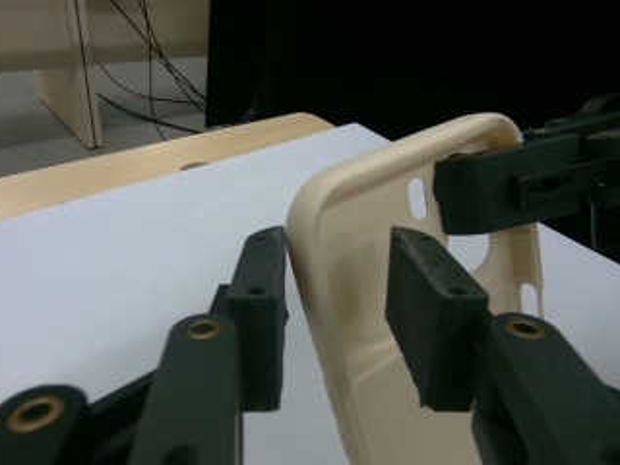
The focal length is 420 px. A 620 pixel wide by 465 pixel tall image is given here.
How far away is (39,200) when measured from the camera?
15.26 inches

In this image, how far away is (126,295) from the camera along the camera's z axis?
29.2cm

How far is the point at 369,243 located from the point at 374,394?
0.154 feet

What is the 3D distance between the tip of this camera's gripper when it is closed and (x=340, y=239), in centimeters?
0.6

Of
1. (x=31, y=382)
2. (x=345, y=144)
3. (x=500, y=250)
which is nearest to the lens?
(x=500, y=250)

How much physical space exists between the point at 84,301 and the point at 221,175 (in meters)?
0.200

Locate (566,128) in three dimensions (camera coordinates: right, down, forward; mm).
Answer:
(88, -36, 144)

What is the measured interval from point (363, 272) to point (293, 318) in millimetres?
193

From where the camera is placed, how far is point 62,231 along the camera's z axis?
0.331 m

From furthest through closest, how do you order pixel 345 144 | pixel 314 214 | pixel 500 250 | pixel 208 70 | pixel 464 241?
pixel 208 70 → pixel 345 144 → pixel 464 241 → pixel 500 250 → pixel 314 214

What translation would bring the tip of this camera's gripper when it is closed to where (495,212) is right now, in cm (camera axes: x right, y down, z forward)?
(4.5, -1.3, 0.7)

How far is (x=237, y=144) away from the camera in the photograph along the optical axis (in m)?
0.542

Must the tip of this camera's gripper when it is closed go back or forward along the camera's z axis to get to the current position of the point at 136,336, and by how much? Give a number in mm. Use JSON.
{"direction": "forward", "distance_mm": 154}

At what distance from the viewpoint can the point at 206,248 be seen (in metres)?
0.346

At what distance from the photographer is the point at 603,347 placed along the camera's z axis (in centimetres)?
33.7

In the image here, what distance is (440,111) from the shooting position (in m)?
1.076

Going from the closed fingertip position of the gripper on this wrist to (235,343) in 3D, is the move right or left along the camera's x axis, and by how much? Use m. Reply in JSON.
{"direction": "left", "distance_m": 0.019}

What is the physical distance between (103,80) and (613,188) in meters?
2.442

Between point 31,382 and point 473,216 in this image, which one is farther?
point 31,382

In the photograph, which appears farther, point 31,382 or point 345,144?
point 345,144

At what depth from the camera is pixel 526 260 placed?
0.473 ft

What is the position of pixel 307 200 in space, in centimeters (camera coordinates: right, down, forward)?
(-0.1, -0.8, 10.5)

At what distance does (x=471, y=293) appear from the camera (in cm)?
7.2

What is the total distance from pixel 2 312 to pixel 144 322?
3.43 inches

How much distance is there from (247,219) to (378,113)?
3.066 ft

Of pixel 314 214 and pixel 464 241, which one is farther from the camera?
pixel 464 241

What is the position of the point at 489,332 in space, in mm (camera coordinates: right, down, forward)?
(29, 16, 69)
